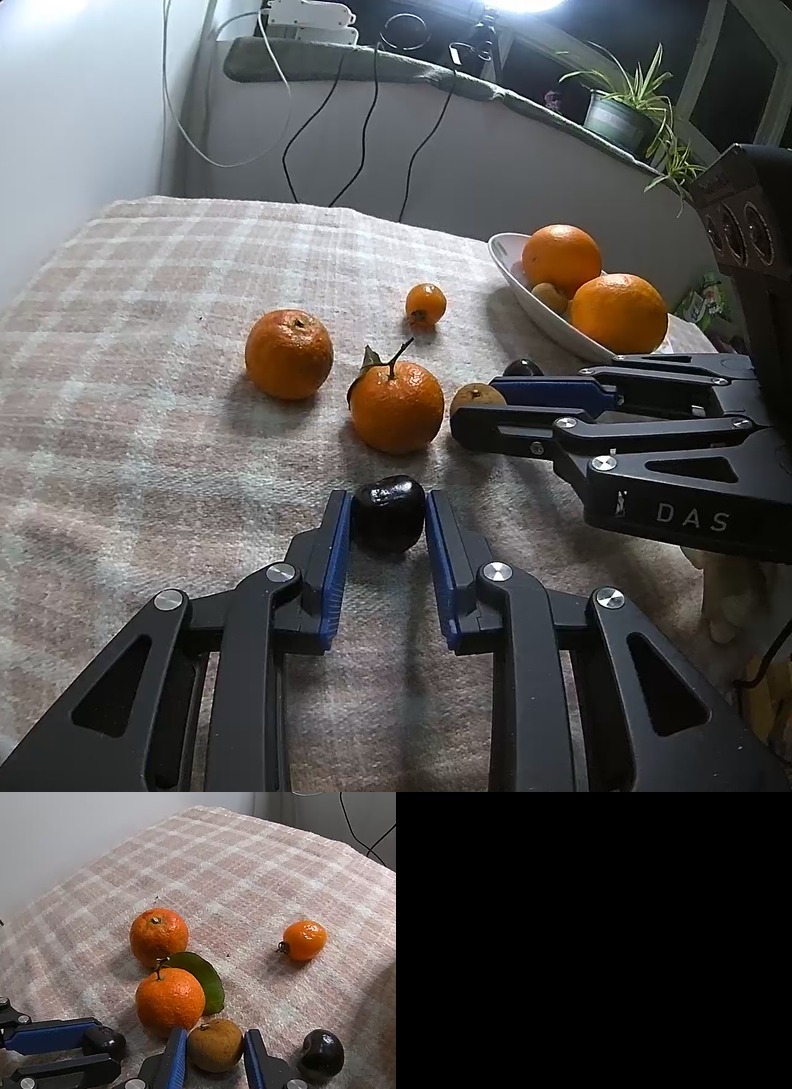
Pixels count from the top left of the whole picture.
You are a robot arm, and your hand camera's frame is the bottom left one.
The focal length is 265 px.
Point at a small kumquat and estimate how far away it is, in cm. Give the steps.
Location: (304, 940)
Edge pixels: (285, 928), (319, 952)
Span in the image = √((319 - 285)² + (952 - 928)²) = 42 px
Real span ≈ 2.6 cm
Depth = focal length × real span / span in the image = 265 × 2.6 / 42 = 16.4 cm
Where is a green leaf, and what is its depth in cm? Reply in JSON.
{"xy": [206, 976], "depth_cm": 15.1}
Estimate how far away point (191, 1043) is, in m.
0.12
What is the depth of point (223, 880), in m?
0.22
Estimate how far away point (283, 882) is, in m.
0.21
